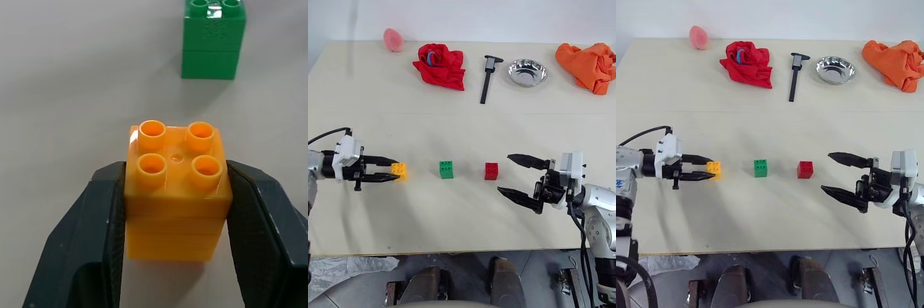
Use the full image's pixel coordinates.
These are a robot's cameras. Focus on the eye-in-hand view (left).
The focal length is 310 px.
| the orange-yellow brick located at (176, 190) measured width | 1.2 inches |
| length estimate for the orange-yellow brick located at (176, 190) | 1.7 inches |
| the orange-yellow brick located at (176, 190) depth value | 3.4 inches |
